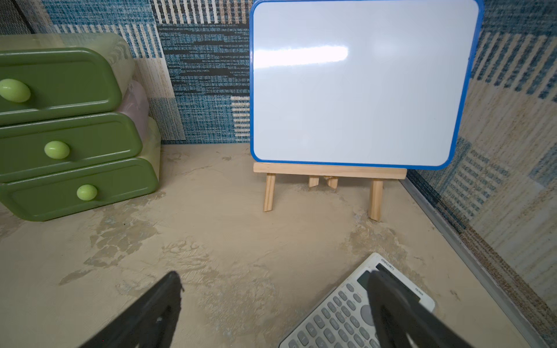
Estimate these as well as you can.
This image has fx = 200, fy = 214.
* **lateral gap from the gripper to the calculator:** right: 6.6 cm
* **offset from gripper axis to the whiteboard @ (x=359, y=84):** right: 11.5 cm / up: 6.8 cm
* **Image vertical correction to aim the fingers at the calculator:** down
